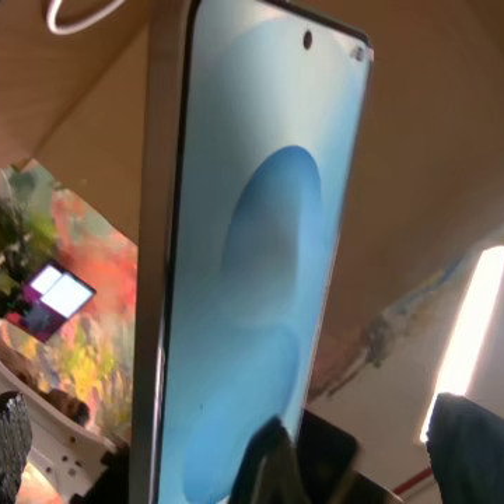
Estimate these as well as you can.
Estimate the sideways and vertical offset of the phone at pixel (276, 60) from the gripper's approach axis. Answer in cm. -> 0.9 cm right, 6.8 cm up
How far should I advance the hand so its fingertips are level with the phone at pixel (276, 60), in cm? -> 1.6 cm
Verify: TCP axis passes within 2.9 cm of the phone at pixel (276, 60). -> no
